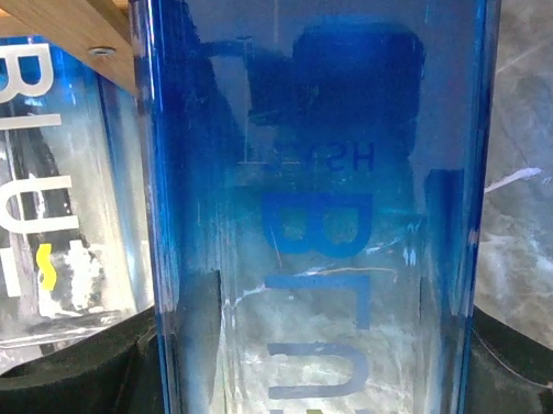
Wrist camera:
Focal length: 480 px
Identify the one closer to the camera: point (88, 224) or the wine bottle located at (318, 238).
the wine bottle located at (318, 238)
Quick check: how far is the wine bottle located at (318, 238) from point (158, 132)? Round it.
3 centimeters
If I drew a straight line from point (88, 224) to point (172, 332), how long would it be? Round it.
12 centimeters
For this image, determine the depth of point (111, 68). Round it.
15 centimeters
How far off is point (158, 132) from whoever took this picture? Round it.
8 centimeters
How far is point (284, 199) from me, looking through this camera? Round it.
8 centimeters
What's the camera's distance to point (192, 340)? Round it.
9 centimeters
